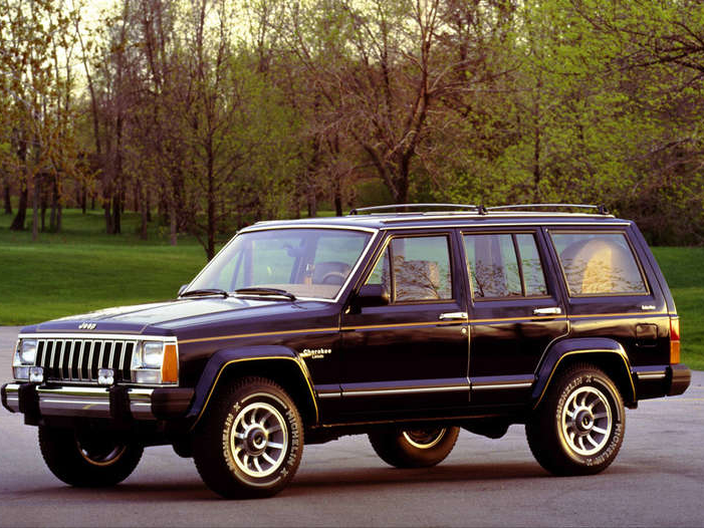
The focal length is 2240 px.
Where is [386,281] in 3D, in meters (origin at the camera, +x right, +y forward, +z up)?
(0.25, 16.20, -0.13)

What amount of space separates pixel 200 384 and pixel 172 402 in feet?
1.04

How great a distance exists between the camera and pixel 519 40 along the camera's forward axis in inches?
2365

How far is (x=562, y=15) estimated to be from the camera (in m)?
52.1

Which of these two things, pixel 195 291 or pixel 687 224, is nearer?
pixel 195 291

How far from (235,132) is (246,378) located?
57.6 m

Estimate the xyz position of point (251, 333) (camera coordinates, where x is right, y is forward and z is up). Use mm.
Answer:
(-664, 14833, -461)

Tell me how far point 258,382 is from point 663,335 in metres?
4.66

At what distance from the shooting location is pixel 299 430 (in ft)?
49.3

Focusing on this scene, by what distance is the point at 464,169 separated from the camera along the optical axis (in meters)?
62.4

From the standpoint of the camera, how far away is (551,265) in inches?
698

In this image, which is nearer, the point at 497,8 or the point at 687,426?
the point at 687,426

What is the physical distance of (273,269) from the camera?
16831 mm

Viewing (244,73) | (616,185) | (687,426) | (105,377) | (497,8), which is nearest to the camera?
(105,377)

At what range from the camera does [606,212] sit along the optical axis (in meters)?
19.3

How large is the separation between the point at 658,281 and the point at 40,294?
6146cm

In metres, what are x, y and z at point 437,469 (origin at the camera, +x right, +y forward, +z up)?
(0.70, 18.51, -1.69)

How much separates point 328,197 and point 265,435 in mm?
51520

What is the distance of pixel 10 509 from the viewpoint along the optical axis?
14.4m

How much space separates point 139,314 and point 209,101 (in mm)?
53110

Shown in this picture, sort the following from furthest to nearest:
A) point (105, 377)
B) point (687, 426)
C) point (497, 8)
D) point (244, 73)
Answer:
point (244, 73) → point (497, 8) → point (687, 426) → point (105, 377)

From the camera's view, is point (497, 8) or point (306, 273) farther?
point (497, 8)

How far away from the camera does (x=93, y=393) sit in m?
14.7
